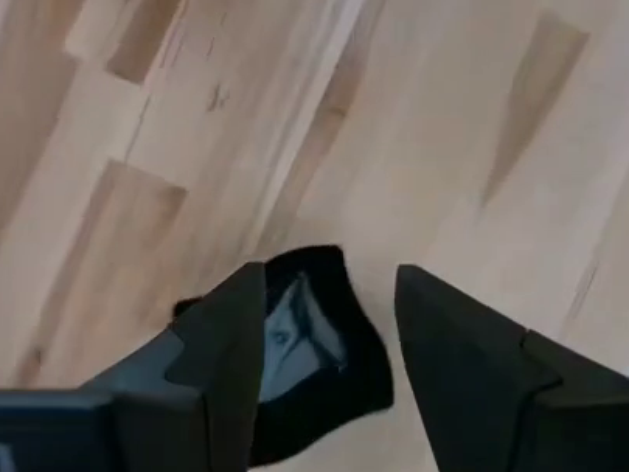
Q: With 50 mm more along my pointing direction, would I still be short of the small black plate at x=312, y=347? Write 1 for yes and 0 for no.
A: 1
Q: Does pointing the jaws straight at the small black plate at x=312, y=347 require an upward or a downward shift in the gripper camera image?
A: down
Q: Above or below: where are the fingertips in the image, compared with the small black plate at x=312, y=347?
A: above
